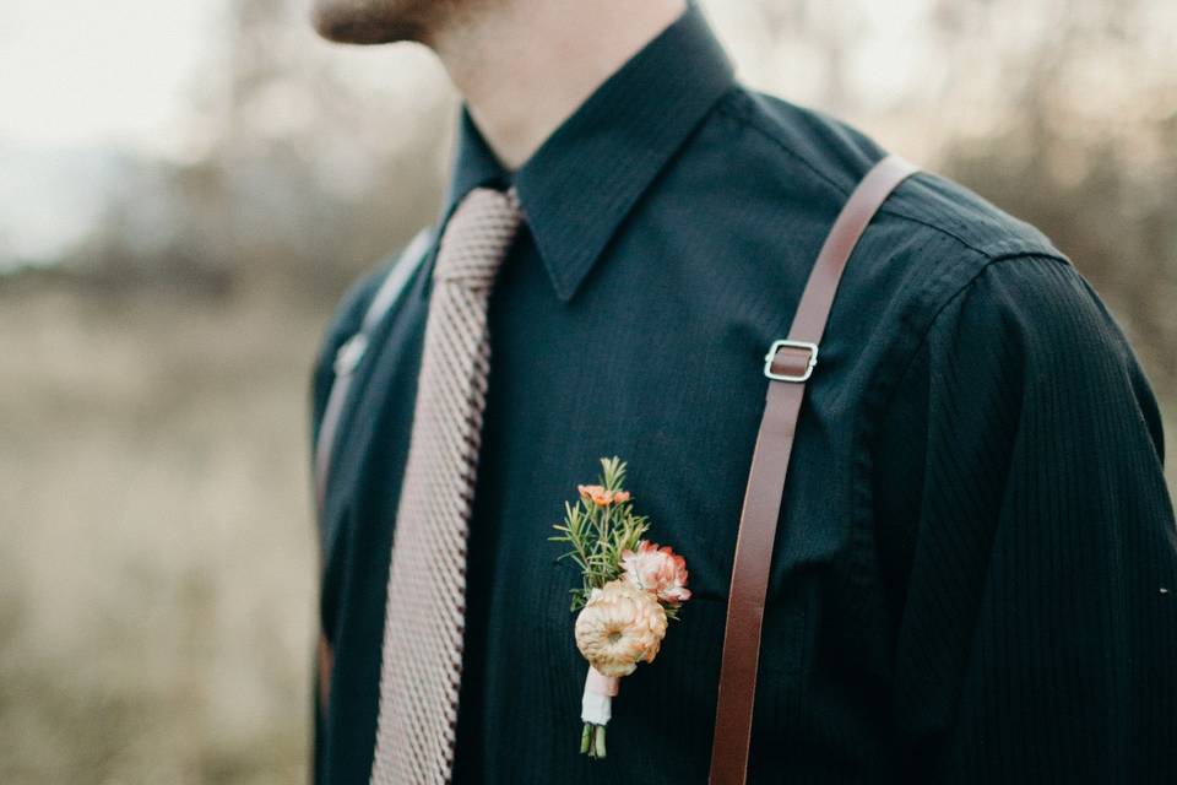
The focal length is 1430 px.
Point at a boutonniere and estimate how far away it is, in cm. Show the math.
Position in the image: (616, 593)
Edge pixels: (601, 757), (618, 458)
Size in the image = √((618 - 601)² + (757 - 458)²) = 299 px
True size ≈ 11.6 cm
Distance = focal length · true size / size in the image = 1430 · 11.6 / 299 = 55.5 cm
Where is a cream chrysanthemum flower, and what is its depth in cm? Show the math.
Position in the image: (619, 628)
Edge pixels: (597, 669), (641, 590)
Size in the image = √((641 - 597)² + (669 - 590)²) = 90 px
True size ≈ 3.4 cm
Distance = focal length · true size / size in the image = 1430 · 3.4 / 90 = 54.0 cm
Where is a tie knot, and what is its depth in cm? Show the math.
Position in the image: (478, 237)
Edge pixels: (453, 280), (513, 188)
Size in the image = √((513 - 453)² + (280 - 188)²) = 110 px
True size ≈ 5.1 cm
Distance = focal length · true size / size in the image = 1430 · 5.1 / 110 = 66.3 cm
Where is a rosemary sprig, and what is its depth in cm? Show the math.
Position in the image: (600, 530)
Edge pixels: (579, 608), (618, 458)
Size in the image = √((618 - 579)² + (608 - 458)²) = 155 px
True size ≈ 6.2 cm
Distance = focal length · true size / size in the image = 1430 · 6.2 / 155 = 57.2 cm
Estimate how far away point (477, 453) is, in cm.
62.1
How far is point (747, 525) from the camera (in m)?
0.55
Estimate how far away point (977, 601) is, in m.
0.54
